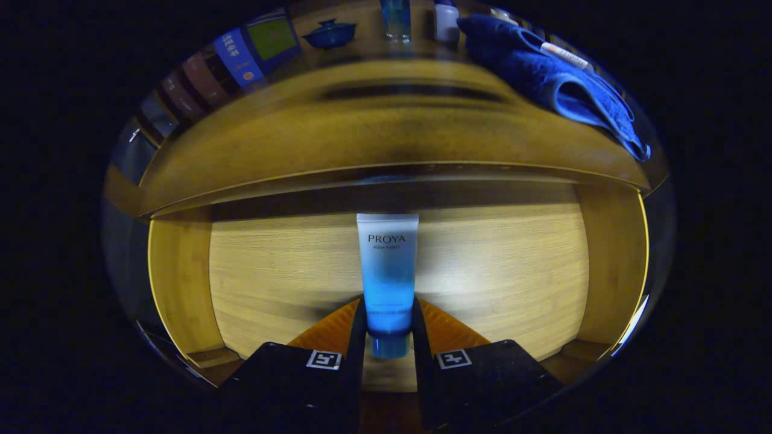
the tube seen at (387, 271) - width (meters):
0.030
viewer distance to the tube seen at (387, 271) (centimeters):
10.9
